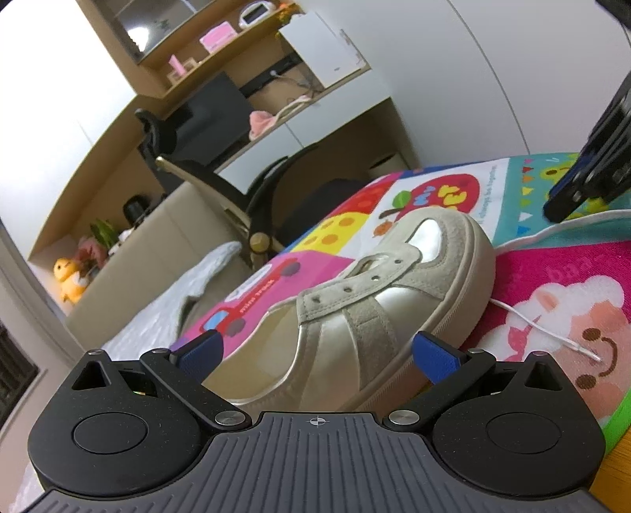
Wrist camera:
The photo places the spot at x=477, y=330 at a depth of 17.2 cm.
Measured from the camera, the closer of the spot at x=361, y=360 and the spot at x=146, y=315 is the spot at x=361, y=360.
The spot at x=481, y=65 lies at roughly 52.2 cm from the camera.
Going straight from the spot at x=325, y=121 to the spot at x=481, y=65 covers 82.7 cm.
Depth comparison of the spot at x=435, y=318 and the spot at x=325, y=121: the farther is the spot at x=325, y=121.
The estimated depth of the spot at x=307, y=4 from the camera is 111.9 cm.
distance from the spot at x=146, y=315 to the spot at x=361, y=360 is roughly 128.2 cm
